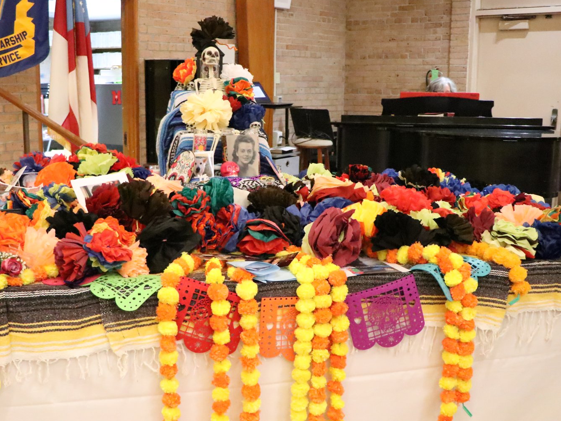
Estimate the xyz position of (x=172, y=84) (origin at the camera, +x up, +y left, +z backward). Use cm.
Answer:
(128, 110, -663)

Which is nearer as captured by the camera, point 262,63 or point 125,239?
point 125,239

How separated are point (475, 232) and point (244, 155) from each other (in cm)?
120

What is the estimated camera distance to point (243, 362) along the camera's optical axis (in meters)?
2.10

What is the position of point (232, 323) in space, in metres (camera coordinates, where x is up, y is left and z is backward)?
(-0.37, 0.16, -2.14)

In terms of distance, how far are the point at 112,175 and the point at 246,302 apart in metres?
0.93

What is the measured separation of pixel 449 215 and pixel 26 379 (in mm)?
1609

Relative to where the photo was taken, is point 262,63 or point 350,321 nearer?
point 350,321

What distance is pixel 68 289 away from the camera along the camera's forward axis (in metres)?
2.03

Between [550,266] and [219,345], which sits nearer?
[219,345]

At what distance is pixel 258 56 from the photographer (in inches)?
313

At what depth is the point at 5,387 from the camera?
2009 millimetres

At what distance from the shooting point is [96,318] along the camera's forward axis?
204 centimetres

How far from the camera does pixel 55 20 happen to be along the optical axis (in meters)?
5.28

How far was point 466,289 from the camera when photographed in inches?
88.1

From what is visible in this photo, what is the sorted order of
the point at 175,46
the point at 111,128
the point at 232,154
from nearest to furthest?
1. the point at 232,154
2. the point at 175,46
3. the point at 111,128

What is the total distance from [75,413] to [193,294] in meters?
0.55

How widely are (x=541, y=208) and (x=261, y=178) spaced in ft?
4.11

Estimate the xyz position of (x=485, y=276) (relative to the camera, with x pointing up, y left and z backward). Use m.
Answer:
(-0.23, -0.71, -2.33)

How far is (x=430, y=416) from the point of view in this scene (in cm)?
242

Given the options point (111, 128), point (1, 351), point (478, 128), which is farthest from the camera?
point (111, 128)

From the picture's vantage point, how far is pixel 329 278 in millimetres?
2129

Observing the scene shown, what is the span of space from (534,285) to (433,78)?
6.96 metres
